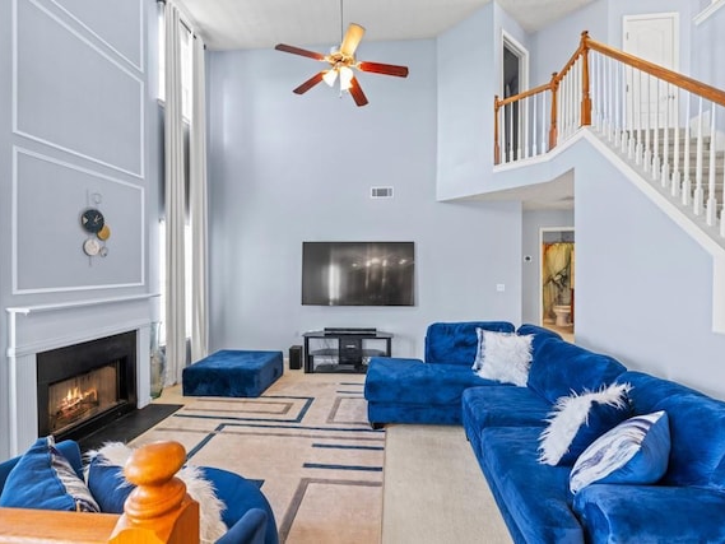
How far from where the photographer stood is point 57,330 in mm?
2995

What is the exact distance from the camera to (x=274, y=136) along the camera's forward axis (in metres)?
5.91

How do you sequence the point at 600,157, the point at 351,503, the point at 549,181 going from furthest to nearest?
the point at 549,181 → the point at 600,157 → the point at 351,503

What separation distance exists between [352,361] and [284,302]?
4.22 ft

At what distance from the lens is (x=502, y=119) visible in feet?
16.5

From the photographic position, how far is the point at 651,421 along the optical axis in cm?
168

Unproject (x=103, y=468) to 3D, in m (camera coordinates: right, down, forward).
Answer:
(-0.81, 0.61, 1.29)

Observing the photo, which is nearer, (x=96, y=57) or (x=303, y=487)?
(x=303, y=487)

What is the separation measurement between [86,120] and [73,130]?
0.18m

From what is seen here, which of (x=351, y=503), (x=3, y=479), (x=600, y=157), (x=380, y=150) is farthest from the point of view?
(x=380, y=150)

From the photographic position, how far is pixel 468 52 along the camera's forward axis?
5.34 metres

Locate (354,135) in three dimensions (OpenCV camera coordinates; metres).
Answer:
(-0.11, -1.92, 5.84)

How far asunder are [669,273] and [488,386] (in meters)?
1.46

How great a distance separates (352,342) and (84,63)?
4055 millimetres

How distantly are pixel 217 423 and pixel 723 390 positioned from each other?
3.57 m

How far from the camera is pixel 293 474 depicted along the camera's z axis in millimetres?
2763

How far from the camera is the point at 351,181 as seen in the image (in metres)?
5.85

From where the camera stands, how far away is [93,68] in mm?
3339

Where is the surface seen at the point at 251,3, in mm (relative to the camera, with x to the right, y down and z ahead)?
(-1318, -3196, 4924)

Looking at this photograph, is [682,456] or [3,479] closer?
[3,479]

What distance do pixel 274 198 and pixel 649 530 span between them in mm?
5403

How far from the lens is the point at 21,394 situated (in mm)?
2690

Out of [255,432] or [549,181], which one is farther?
[549,181]
